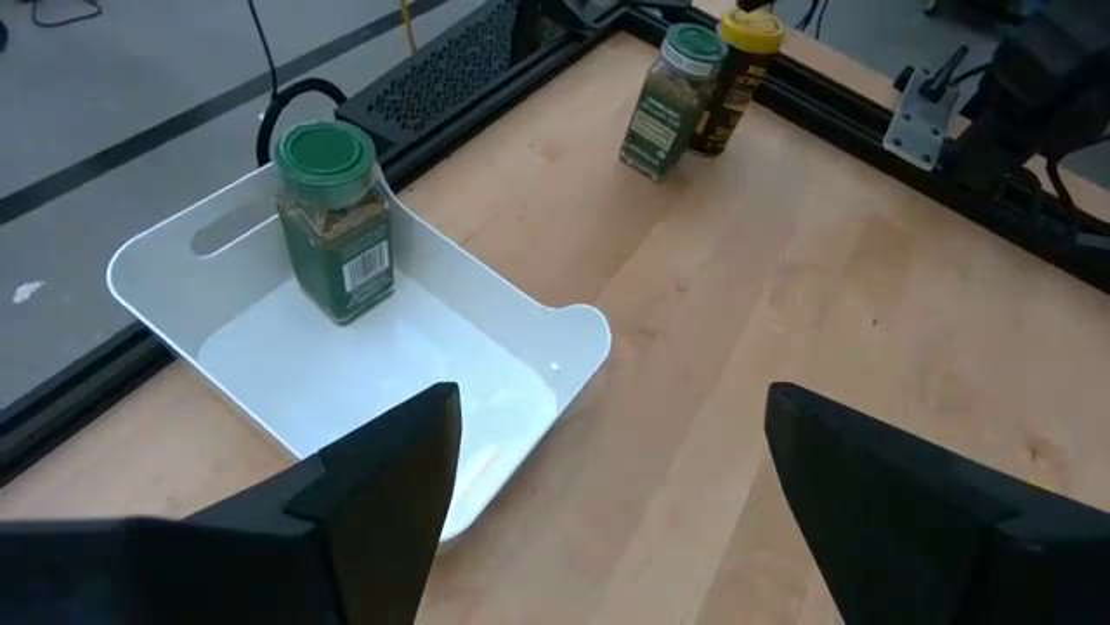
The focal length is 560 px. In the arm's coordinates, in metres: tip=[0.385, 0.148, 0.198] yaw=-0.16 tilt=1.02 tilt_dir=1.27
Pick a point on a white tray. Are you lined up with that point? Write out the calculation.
White tray: at (309, 374)
Where the gripper would land if lowered vertically: (494, 611)
Offset right in the picture ~ -0.110 m
Offset up in the picture ~ 0.112 m
Picture right, in the arm's axes = (cos(yaw), sin(yaw)) = (cos(-0.16), sin(-0.16)) = (0.987, -0.159)
Picture up, in the arm's axes = (-sin(yaw), cos(yaw)) = (0.159, 0.987)
Move = offset right * picture right + offset up * picture up = -0.110 * (0.987, -0.159) + 0.112 * (0.159, 0.987) = (-0.091, 0.128) m
Target = tip + move = (0.385, 0.148) + (-0.091, 0.128) = (0.294, 0.276) m
Distance to move = sqrt((-0.091)**2 + 0.128**2) = 0.157 m
Lined up (within 0.02 m)? 0.157 >= 0.02, so no
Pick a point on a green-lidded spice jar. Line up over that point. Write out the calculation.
Green-lidded spice jar: at (680, 84)
Where the gripper would land if lowered vertically: (494, 611)
Offset right in the picture ~ 0.096 m
Offset up in the picture ~ 0.314 m
Picture right, in the arm's axes = (cos(yaw), sin(yaw)) = (cos(-0.16), sin(-0.16)) = (0.987, -0.159)
Picture up, in the arm's axes = (-sin(yaw), cos(yaw)) = (0.159, 0.987)
Move = offset right * picture right + offset up * picture up = 0.096 * (0.987, -0.159) + 0.314 * (0.159, 0.987) = (0.145, 0.295) m
Target = tip + move = (0.385, 0.148) + (0.145, 0.295) = (0.530, 0.443) m
Distance to move = sqrt(0.145**2 + 0.295**2) = 0.329 m
Already lined up (within 0.02 m)? 0.329 >= 0.02, so no
